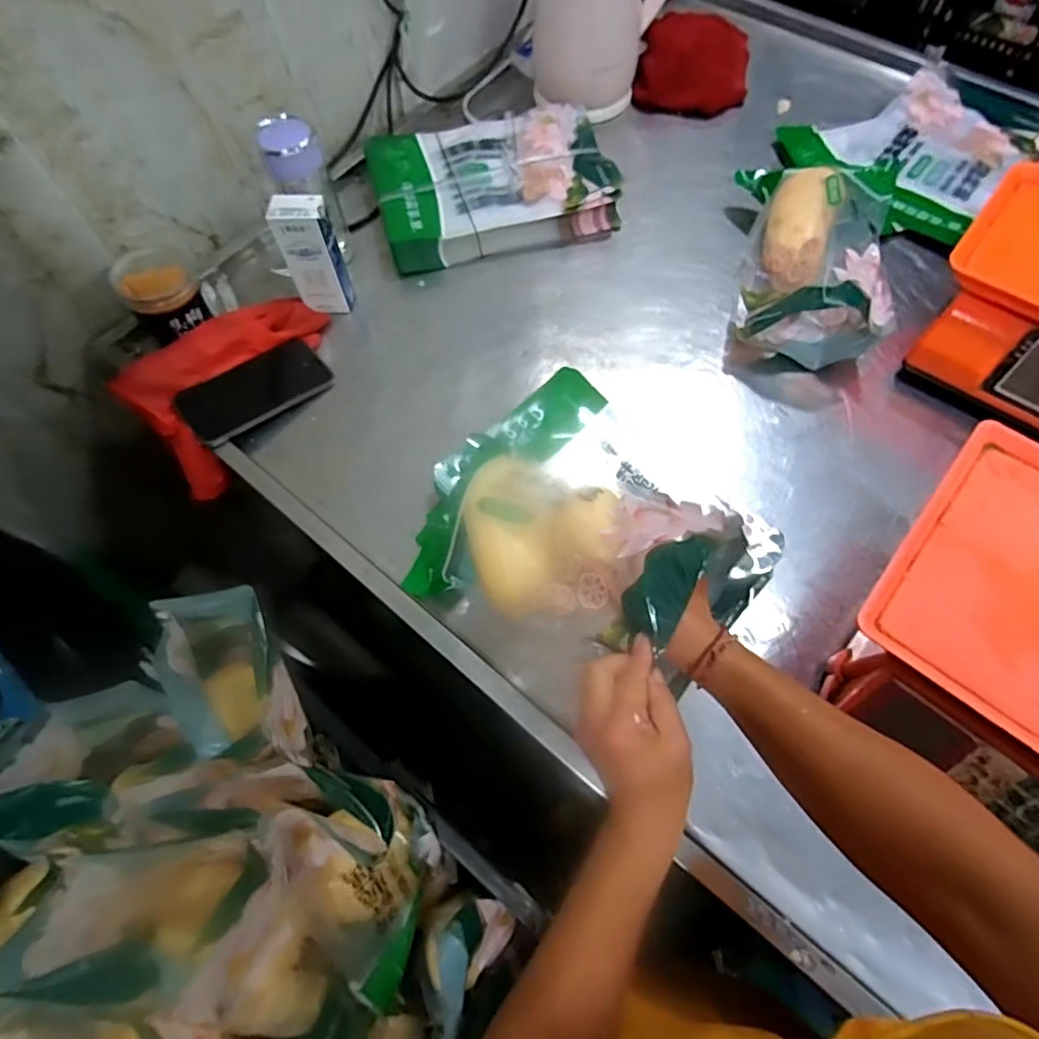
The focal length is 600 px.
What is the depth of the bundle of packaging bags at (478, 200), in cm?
80.0
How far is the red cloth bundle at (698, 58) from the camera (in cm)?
87.9
